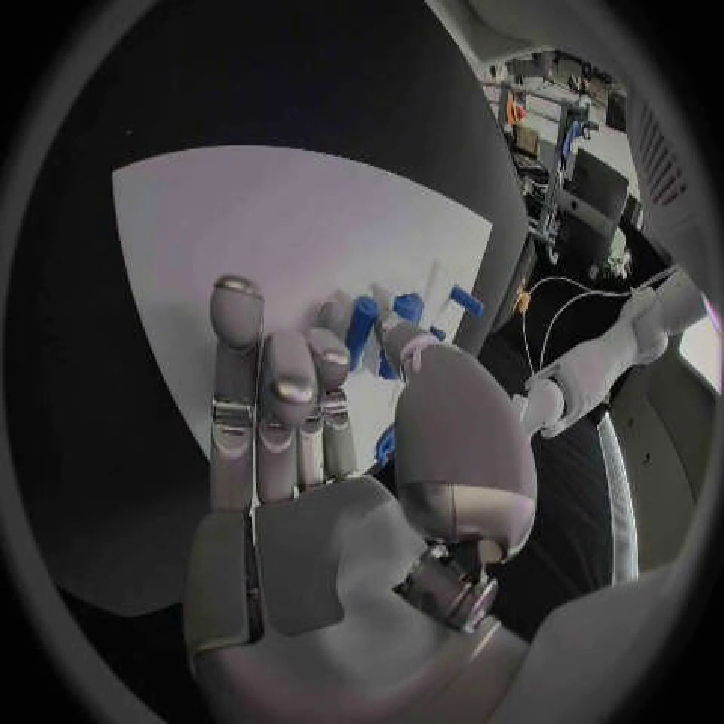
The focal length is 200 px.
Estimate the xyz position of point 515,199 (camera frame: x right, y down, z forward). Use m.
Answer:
(0.320, -0.260, 0.285)

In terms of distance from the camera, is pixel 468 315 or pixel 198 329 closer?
pixel 198 329

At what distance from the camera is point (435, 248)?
0.180m

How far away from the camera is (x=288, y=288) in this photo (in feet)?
0.362

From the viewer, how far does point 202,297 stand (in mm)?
80

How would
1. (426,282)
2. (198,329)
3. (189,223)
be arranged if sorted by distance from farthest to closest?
(426,282), (198,329), (189,223)

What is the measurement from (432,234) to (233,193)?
0.163m

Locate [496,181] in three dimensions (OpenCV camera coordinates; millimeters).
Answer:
(204, -208, 207)

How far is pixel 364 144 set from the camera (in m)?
0.094

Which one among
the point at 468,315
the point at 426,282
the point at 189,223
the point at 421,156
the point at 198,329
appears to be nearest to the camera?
the point at 189,223

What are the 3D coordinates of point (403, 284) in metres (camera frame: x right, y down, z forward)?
(0.043, -0.055, 0.174)

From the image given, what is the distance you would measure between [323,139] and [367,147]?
3.0cm

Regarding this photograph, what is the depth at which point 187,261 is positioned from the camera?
0.068 metres

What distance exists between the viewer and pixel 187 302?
7.5cm

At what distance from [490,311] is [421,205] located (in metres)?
0.504

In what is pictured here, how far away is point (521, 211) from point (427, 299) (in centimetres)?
41.5

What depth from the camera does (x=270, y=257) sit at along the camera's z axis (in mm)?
95

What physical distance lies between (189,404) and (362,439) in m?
0.237

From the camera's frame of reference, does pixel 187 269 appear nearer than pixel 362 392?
Yes

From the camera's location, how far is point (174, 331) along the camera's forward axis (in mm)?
75

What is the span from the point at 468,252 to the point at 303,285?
9.04 inches

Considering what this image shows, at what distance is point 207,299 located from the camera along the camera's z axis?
83 millimetres
